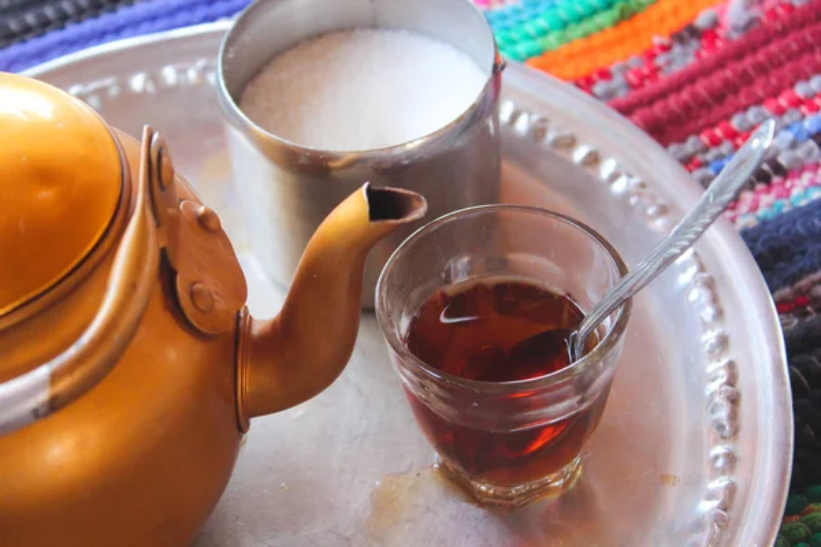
Q: Give the depth of the teapot spout near (319, 307) relative to the camera. Tell me briefly.
A: The camera sees the teapot spout near (319, 307) at a depth of 348 millimeters.
Q: Check: the tea glass base near (519, 490) nearer than 920 millimeters to camera? Answer yes or no.
A: Yes.
Q: Is pixel (389, 123) more in the foreground than the glass tea cup near (505, 413)? Answer yes or no.
A: No.
Q: Give the depth of the metal spoon near (682, 231) relative to the camera. Tell me briefly.
A: Measured from the camera, the metal spoon near (682, 231) is 374 millimeters away.
